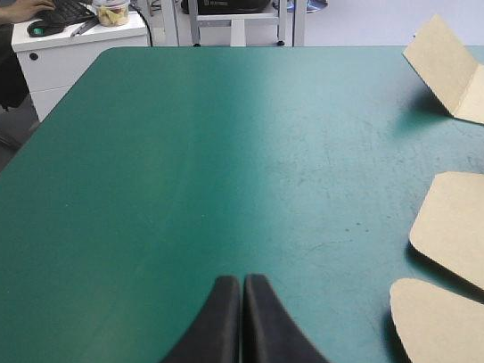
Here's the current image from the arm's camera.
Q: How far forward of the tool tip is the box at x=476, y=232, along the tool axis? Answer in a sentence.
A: The approach-axis offset between the TCP and the box at x=476, y=232 is 9.8 in.
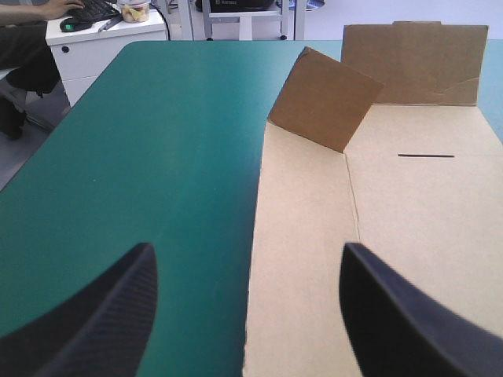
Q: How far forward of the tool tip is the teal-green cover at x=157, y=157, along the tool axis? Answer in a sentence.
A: The approach-axis offset between the TCP and the teal-green cover at x=157, y=157 is 13.8 in.
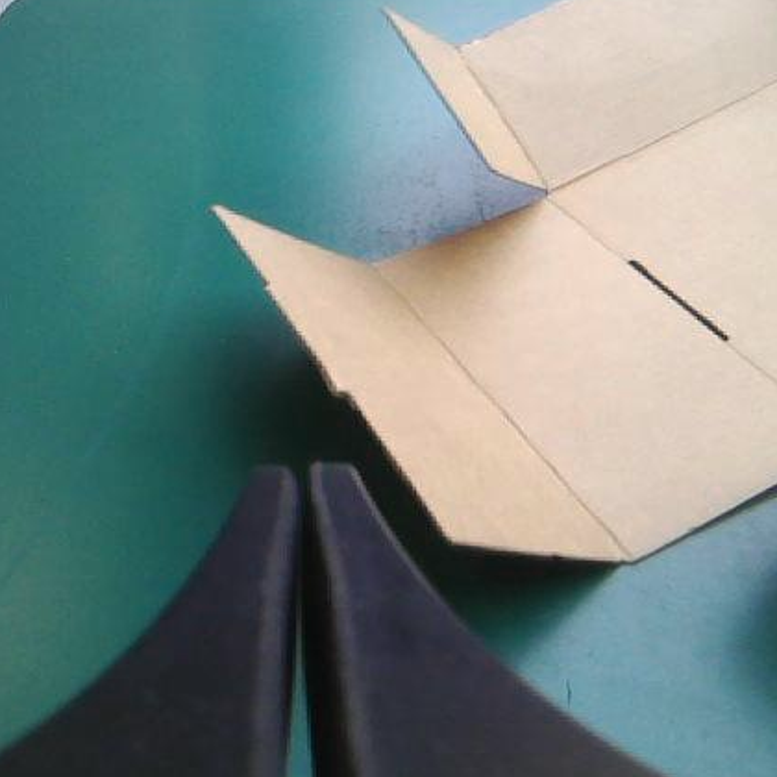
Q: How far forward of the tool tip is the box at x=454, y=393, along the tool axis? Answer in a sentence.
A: The approach-axis offset between the TCP and the box at x=454, y=393 is 8.9 in.
